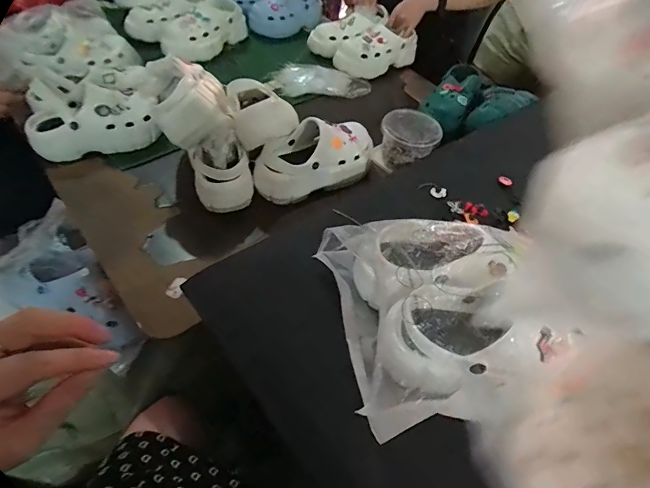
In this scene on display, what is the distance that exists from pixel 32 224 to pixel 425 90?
38.84 inches

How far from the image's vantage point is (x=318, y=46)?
3.743 feet

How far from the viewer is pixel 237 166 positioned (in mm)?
722

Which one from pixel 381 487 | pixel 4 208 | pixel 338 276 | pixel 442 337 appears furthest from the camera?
pixel 4 208

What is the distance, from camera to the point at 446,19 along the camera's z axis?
44.91 inches

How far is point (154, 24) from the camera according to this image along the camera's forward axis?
1.032 meters

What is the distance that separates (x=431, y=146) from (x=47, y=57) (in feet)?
2.705

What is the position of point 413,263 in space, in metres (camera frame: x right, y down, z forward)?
(0.095, 0.020, 0.440)

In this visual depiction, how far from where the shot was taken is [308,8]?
1.243m

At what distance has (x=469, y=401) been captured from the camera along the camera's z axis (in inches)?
16.66

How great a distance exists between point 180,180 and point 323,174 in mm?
266

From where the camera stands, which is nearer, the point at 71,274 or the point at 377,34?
the point at 71,274

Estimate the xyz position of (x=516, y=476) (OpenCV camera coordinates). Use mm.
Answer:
(133, 162, 287)

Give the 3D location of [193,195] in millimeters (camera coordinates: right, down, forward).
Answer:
(-245, -90, 766)

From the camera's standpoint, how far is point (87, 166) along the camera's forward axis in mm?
800

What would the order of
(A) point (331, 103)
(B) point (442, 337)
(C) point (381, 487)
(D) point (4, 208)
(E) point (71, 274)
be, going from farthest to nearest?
(A) point (331, 103) > (D) point (4, 208) > (E) point (71, 274) > (C) point (381, 487) > (B) point (442, 337)

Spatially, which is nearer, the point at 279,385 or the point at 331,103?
the point at 279,385

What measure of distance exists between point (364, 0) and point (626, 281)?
47.17 inches

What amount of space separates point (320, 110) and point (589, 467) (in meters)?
0.978

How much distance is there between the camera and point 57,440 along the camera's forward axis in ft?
2.140

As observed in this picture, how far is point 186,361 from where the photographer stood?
68.6 cm

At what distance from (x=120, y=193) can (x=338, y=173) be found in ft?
1.348

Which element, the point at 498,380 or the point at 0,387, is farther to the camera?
the point at 498,380
